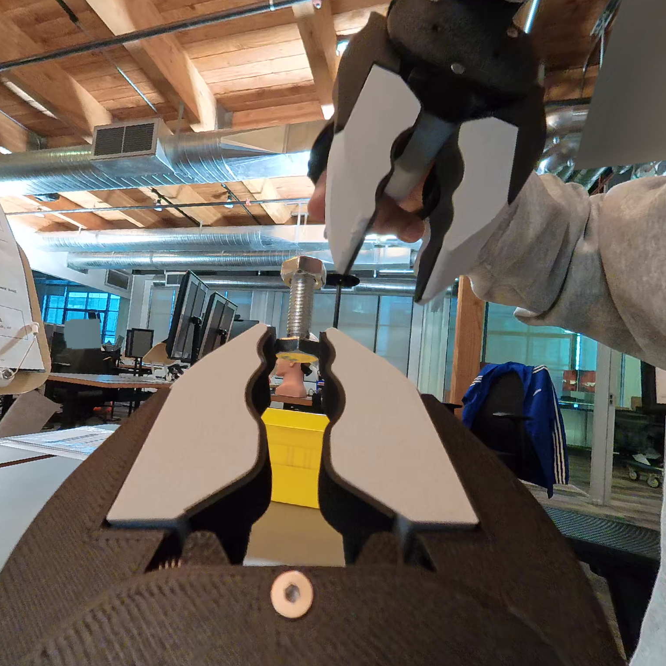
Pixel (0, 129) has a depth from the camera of 3.69 metres.
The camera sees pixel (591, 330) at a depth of 0.38 metres.
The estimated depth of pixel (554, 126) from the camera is 2.33 metres.
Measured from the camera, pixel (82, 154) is 3.14 metres away.
